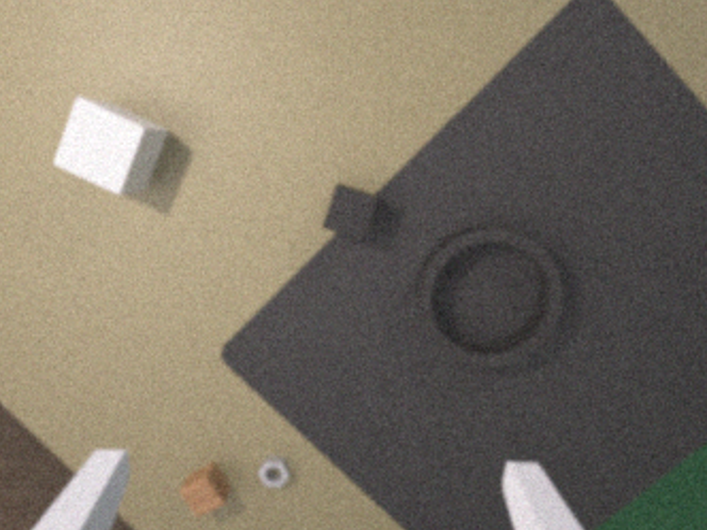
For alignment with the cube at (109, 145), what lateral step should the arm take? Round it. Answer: Left: 0.13 m
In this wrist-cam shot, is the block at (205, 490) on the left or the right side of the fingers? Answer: Left
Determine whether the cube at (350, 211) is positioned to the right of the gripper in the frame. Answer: Yes
